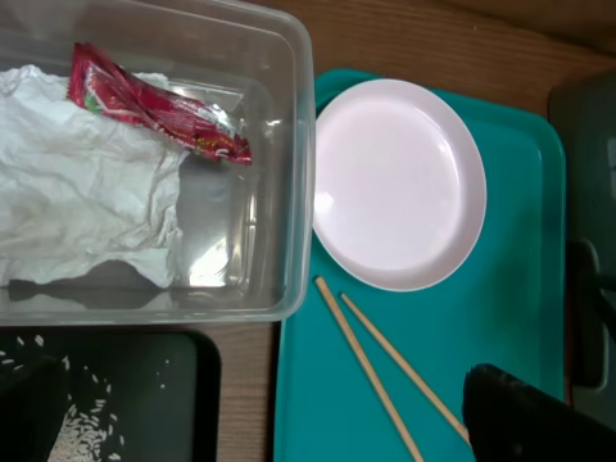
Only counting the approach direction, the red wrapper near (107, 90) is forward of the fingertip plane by 22.5 cm.
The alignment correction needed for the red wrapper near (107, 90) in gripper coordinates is 10.9 cm to the left and 3.5 cm up.
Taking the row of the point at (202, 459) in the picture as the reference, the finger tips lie above it.
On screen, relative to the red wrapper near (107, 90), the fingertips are lower.
